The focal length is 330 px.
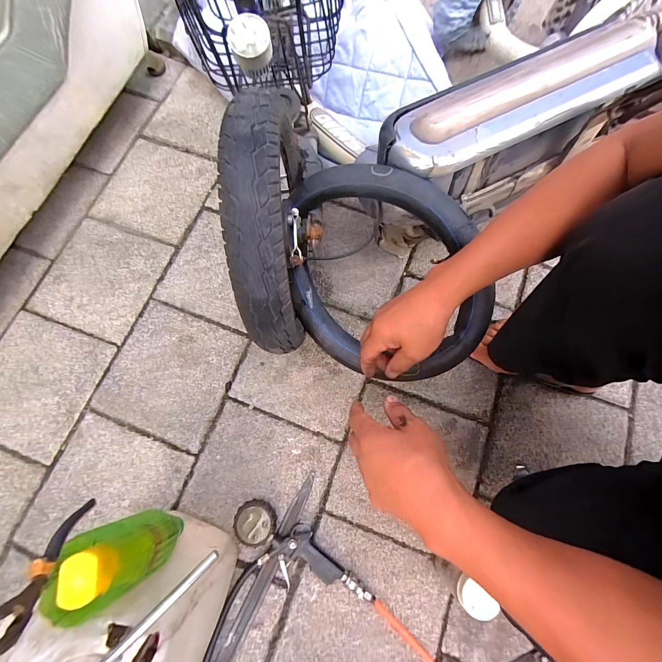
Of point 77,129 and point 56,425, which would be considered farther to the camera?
point 77,129

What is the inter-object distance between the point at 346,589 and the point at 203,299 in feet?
1.995

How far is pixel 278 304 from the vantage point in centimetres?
38.0

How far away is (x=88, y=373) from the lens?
65.9 centimetres

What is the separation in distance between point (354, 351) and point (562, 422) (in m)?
0.440

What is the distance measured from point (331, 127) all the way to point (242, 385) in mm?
536

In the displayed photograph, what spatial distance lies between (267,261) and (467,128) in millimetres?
379

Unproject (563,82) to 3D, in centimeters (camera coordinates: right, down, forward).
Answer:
(36.5, -39.1, 51.3)

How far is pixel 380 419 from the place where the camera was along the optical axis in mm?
632

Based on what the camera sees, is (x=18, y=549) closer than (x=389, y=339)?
No

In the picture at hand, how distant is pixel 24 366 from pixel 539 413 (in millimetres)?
1026

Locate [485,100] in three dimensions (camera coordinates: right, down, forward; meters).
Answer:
(0.233, -0.349, 0.494)

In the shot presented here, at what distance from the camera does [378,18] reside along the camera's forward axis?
0.745 m

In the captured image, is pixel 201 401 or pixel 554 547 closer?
pixel 554 547

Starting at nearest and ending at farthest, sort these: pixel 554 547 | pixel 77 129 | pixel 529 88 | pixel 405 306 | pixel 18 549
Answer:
pixel 554 547
pixel 405 306
pixel 529 88
pixel 18 549
pixel 77 129

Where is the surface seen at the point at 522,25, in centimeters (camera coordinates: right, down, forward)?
(56.8, -90.6, 96.9)

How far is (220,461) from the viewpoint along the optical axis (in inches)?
24.15

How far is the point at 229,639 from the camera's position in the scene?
0.528 m

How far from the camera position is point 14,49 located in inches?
21.26

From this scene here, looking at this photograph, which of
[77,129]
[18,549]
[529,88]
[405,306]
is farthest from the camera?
[77,129]

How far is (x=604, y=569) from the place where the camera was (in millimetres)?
264

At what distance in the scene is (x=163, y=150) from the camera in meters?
0.804

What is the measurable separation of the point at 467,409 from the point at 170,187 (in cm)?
82.5
